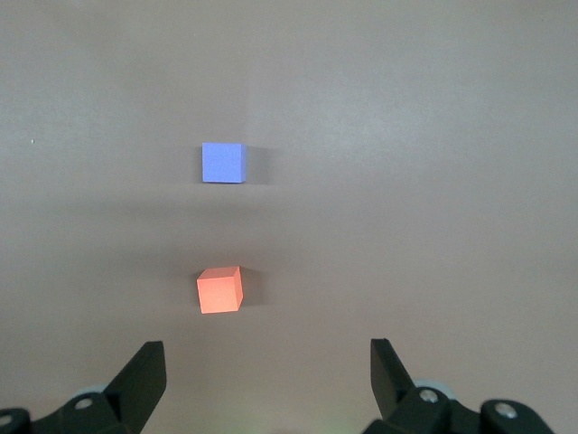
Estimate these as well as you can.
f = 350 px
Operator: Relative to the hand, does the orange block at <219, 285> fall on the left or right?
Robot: That's left.
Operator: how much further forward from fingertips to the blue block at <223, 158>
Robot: 39.1 centimetres.
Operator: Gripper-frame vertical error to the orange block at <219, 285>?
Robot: Move the gripper 9.8 centimetres down.
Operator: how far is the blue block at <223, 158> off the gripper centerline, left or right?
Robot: It comes to 9.0 centimetres left.
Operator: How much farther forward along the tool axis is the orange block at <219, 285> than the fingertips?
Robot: Looks like 40.6 centimetres.
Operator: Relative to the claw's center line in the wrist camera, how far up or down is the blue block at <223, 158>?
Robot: Looks like 10.7 centimetres up.
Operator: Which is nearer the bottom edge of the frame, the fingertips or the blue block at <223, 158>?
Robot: The fingertips are nearer the bottom of the frame than the blue block at <223, 158>.
